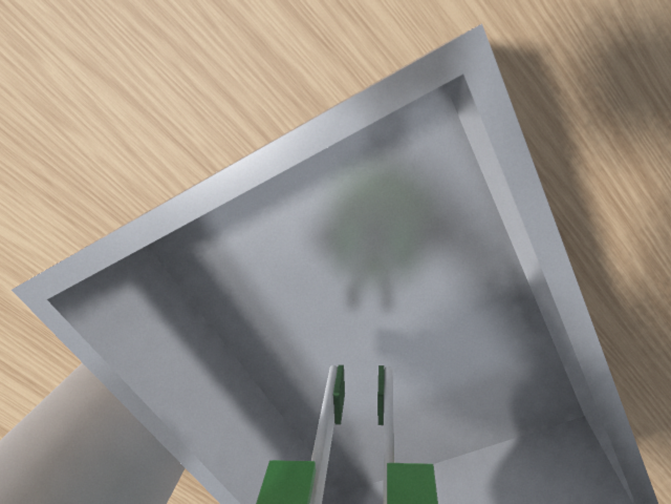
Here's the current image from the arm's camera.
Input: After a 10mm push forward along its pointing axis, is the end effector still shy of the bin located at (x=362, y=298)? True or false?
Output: true
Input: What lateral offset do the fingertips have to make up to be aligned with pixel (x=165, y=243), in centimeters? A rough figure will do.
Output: left 9cm
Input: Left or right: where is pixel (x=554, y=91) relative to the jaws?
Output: right
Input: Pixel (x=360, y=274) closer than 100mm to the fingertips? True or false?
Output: true
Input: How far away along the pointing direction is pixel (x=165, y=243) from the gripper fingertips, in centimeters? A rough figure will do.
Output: 3cm
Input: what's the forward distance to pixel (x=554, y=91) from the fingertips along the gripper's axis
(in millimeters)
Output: 31mm
